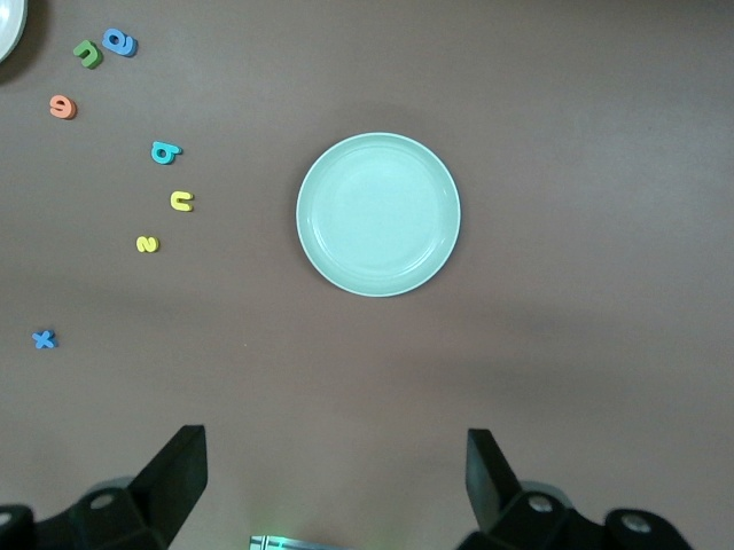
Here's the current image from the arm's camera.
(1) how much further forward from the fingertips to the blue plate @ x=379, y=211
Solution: 40.7 cm.
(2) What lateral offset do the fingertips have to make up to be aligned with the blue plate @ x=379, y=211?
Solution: Right 2.6 cm.
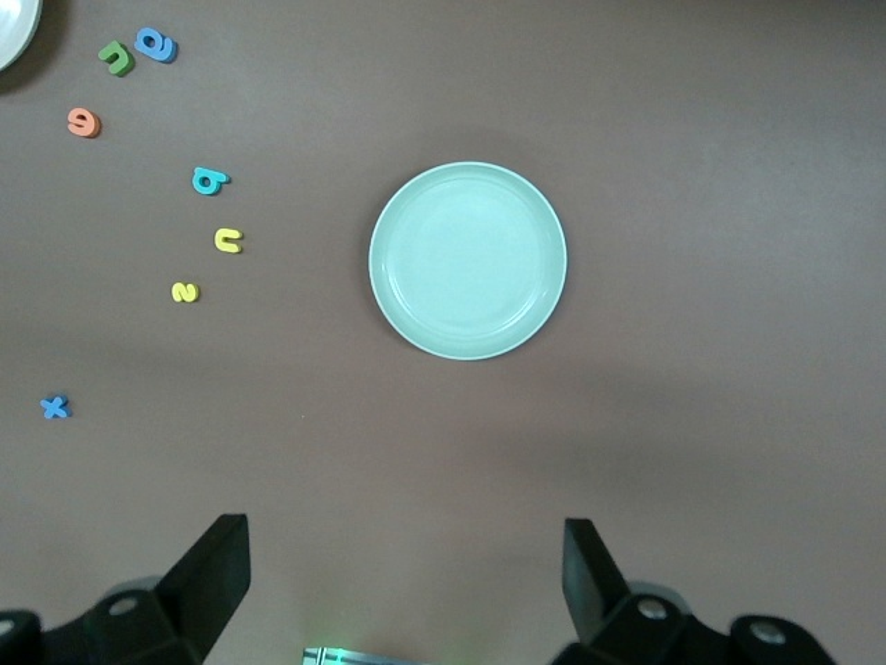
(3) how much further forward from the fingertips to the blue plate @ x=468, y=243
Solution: 40.6 cm.
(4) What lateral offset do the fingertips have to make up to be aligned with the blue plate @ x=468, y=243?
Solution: Right 3.7 cm.
